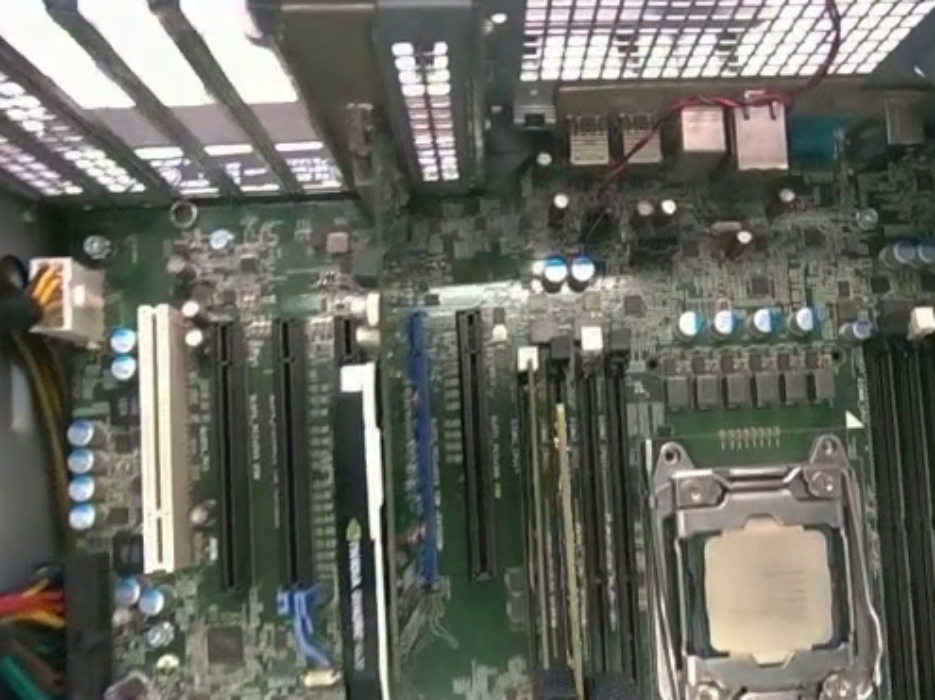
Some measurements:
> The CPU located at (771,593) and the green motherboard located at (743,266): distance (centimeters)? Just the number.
11
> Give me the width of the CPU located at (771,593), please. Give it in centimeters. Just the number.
4
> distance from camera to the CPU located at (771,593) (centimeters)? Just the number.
25
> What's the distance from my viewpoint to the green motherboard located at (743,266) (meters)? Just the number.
0.27
